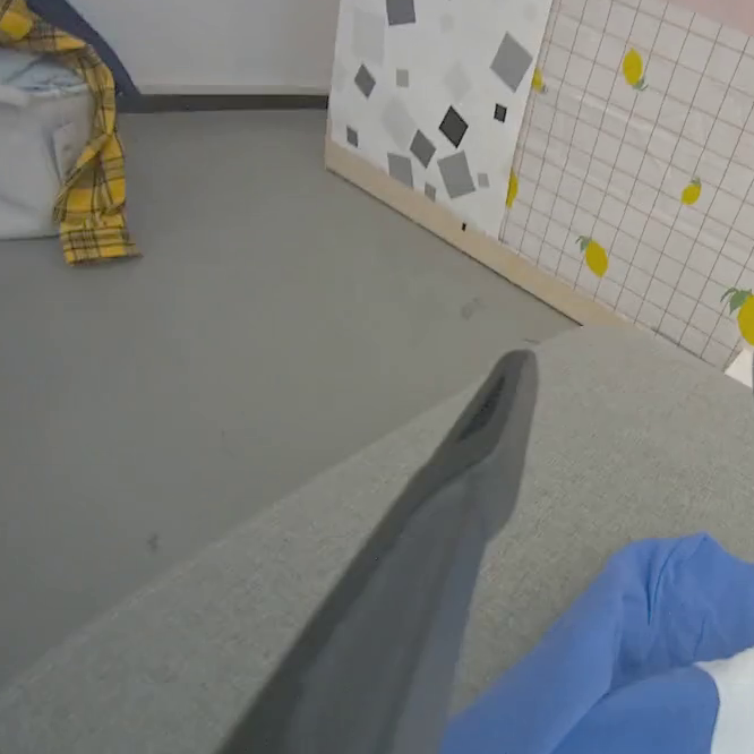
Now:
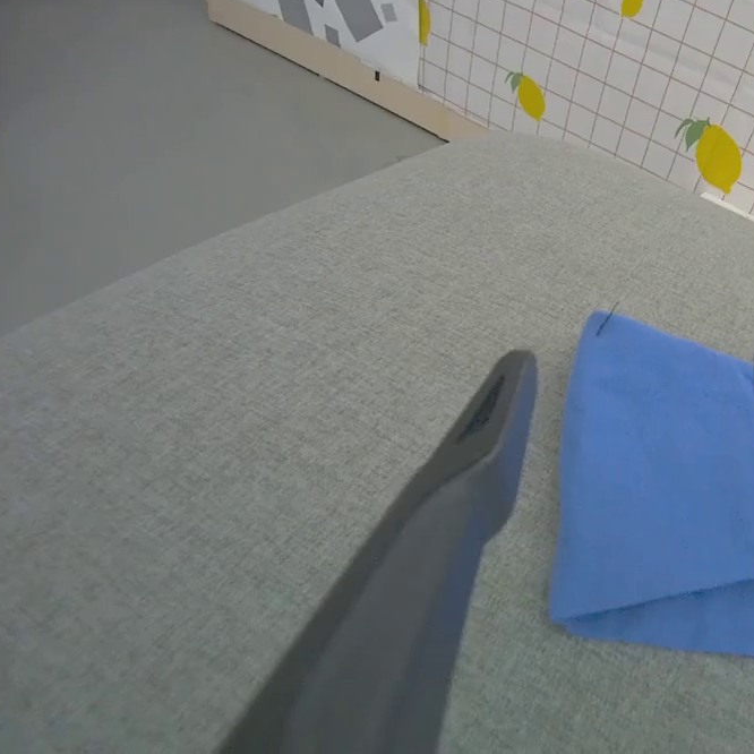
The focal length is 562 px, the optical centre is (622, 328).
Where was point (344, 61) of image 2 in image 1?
[437, 212]
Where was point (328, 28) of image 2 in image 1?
[428, 186]
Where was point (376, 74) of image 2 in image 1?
[463, 225]
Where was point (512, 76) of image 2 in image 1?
[582, 239]
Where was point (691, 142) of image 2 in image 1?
[734, 307]
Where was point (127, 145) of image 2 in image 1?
[252, 276]
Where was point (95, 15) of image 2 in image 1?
[231, 156]
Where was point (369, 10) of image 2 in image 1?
[466, 176]
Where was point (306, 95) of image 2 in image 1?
[400, 238]
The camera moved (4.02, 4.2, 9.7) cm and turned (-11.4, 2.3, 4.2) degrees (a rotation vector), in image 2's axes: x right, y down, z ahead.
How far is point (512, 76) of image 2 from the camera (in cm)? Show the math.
Same point in image 1: (582, 239)
Lens distortion: small
With the camera's turn undone = (582, 239) rotated by (11.4, -2.3, -4.2) degrees = (545, 123)
Shift in y = 123 − 76 = 47 px
Pixels from centre = 123 − 328 = -205 px
Depth = (focal length × move down − pixels from centre × move ahead) / shift = (562 × 4.2 − (-205) × 9.7) / 47 = (2360.4 − (-1988.5)) / 47 = 4348.9 / 47 = 92.5 cm
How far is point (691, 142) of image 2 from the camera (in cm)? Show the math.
Same point in image 1: (734, 307)
Lens distortion: small
With the camera's turn undone = (734, 307) rotated by (11.4, -2.3, -4.2) degrees = (708, 186)
Shift in y = 186 − 142 = 44 px
Pixels from centre = 186 − 328 = -142 px
Depth = (focal length × move down − pixels from centre × move ahead) / shift = (562 × 4.2 − (-142) × 9.7) / 44 = (2360.4 − (-1377.4)) / 44 = 3737.8 / 44 = 85.0 cm
